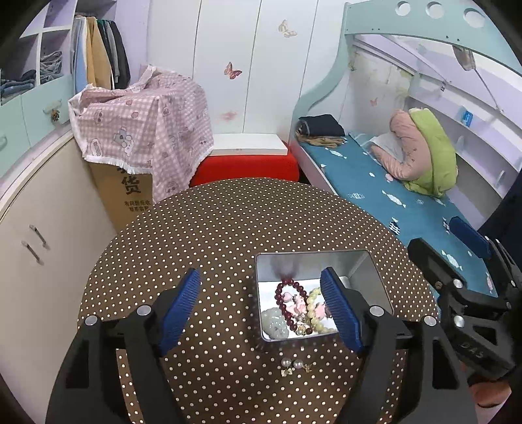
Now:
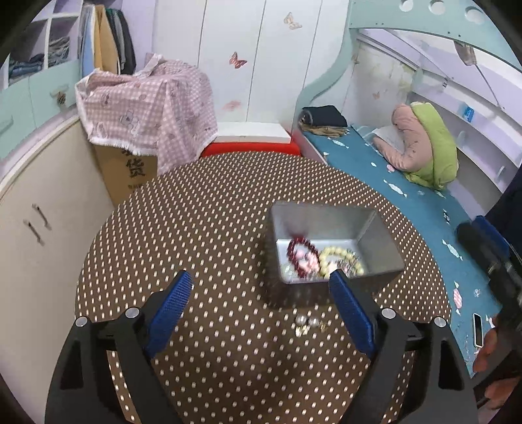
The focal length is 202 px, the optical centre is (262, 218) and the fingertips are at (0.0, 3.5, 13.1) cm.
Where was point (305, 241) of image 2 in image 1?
[294, 283]
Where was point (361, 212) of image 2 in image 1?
[352, 254]
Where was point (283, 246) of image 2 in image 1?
[271, 289]
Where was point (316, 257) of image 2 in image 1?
[304, 299]
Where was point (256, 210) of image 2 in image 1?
[245, 248]
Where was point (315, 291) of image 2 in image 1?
[301, 339]
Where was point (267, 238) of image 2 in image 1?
[253, 286]
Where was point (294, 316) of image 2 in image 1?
[280, 359]
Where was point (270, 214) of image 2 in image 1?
[255, 267]
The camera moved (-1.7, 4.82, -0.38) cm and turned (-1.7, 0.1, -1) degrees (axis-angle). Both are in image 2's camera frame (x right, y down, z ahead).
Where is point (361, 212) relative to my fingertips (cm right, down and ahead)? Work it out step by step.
Match in image 1: (352, 254)
Lens distortion: too large to triangulate
Depth by eye ≈ 23.7 cm
Right of the camera ≈ 12.8 cm
Down from the camera ≈ -0.7 cm
From the fingertips = (right, down, depth) − fingertips = (12.8, -0.7, 23.7) − (0.0, 3.5, 13.1) = (12.8, -4.2, 10.6) cm
Between the fingers? no
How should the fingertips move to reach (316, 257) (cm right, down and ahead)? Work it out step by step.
Match in image 1: (304, 299)
Lens distortion: too large to triangulate
Depth by eye ≈ 24.5 cm
Right of the camera ≈ 6.8 cm
Down from the camera ≈ 4.9 cm
From the fingertips = (right, down, depth) − fingertips = (6.8, 4.9, 24.5) − (0.0, 3.5, 13.1) = (6.8, 1.4, 11.4) cm
Between the fingers? no
